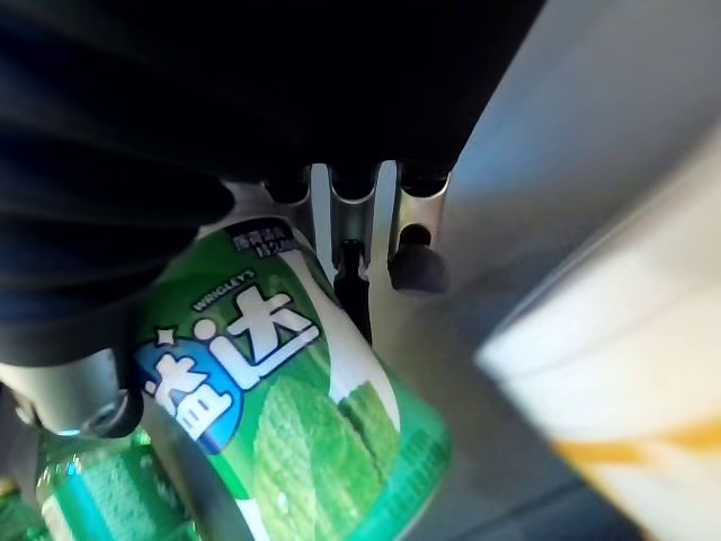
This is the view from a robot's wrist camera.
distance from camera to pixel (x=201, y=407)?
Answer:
Around 8.3 centimeters.
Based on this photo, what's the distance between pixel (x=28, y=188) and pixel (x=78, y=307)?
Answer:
Around 2.3 centimeters.
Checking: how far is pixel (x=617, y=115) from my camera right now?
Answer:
Around 12.8 centimeters.
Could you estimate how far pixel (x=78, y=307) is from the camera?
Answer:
Around 6.3 centimeters.
